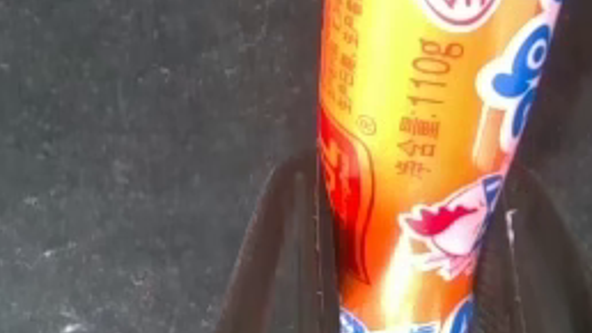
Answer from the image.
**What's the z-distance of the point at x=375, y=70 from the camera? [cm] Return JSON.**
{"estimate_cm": 9.2}

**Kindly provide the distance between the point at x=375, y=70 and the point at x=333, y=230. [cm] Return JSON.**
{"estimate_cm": 2.8}

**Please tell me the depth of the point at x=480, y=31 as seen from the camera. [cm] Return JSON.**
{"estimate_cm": 8.5}

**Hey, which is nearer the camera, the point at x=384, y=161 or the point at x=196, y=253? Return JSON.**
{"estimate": "point at x=384, y=161"}

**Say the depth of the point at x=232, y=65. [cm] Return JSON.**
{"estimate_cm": 11.3}

